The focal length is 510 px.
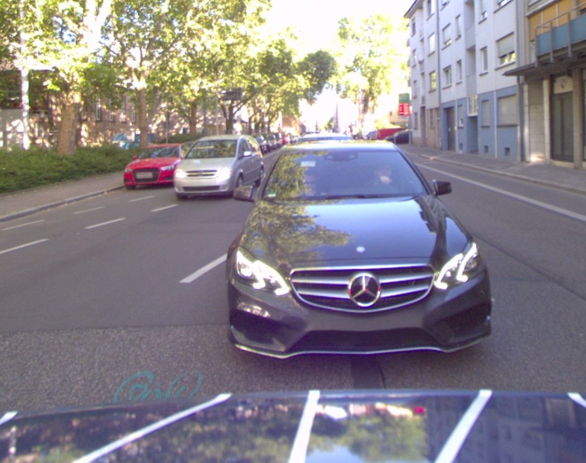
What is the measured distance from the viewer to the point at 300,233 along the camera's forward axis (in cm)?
395

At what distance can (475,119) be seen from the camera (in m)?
28.9

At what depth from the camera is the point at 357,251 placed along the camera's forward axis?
3.47 meters

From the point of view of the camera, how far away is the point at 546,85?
18062mm

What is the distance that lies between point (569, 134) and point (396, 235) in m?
16.4

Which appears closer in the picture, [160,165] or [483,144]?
[160,165]

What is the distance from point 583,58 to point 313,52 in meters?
37.7

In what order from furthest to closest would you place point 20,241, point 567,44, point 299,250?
point 567,44, point 20,241, point 299,250

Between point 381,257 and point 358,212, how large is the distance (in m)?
1.06

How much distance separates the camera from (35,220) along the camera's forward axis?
11858 millimetres

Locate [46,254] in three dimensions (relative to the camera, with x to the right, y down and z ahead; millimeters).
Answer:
(-3698, 285, 8022)

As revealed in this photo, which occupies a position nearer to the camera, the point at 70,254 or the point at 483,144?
the point at 70,254

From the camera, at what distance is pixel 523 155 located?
21.0 metres

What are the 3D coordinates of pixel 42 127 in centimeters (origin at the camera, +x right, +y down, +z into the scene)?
(-2173, -927, 4429)

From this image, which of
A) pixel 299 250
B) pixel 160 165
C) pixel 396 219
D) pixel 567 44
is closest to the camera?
pixel 299 250

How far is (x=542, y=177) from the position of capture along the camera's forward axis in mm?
15740

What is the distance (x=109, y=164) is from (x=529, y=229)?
17.9m

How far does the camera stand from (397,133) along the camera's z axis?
57488 mm

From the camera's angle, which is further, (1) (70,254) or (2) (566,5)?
(2) (566,5)

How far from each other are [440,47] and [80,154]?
84.4ft

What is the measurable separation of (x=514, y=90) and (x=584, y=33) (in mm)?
8805

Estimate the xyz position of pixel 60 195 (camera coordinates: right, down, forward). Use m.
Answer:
(-6.86, -1.16, 15.42)

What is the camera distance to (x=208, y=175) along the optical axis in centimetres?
1237
